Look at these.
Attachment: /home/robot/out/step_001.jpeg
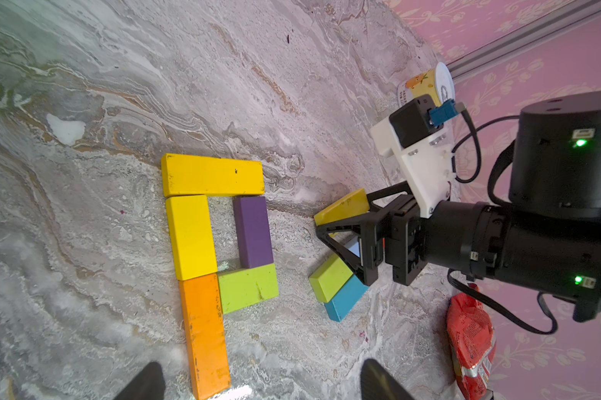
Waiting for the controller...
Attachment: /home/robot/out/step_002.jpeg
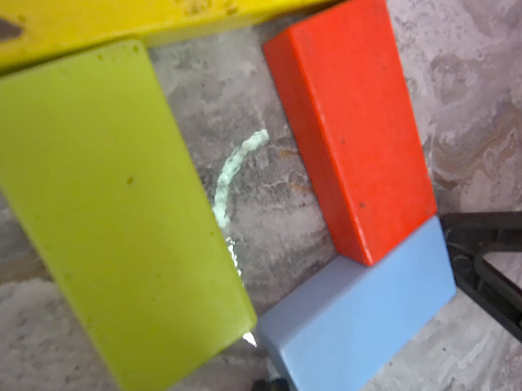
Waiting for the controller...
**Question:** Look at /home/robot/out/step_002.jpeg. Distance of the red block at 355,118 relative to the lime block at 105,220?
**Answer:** The distance is about 2.3 in.

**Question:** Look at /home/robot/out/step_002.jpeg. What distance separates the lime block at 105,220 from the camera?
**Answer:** Depth: 2.4 in.

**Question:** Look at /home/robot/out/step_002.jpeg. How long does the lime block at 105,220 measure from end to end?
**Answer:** Roughly 2.3 in at its longest.

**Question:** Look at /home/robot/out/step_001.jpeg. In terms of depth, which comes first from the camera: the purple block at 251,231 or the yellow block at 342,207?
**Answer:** The purple block.

